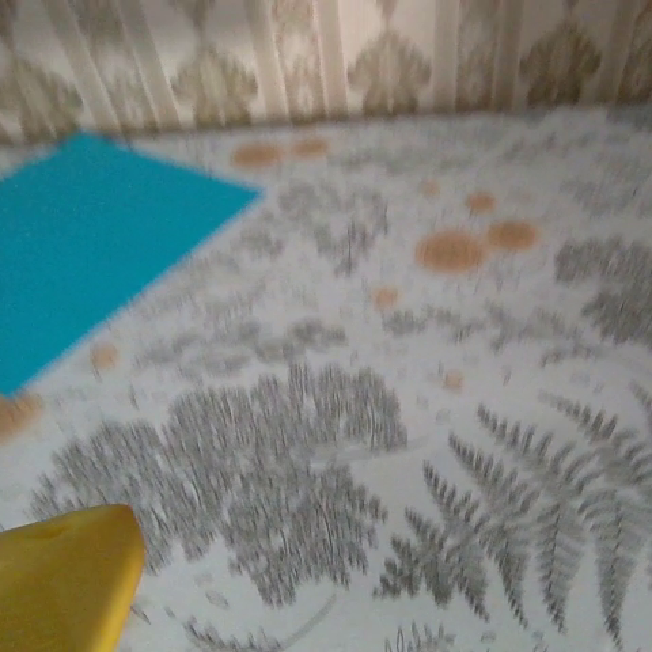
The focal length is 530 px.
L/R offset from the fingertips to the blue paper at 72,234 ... 209 mm to the left
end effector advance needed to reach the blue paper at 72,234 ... 264 mm
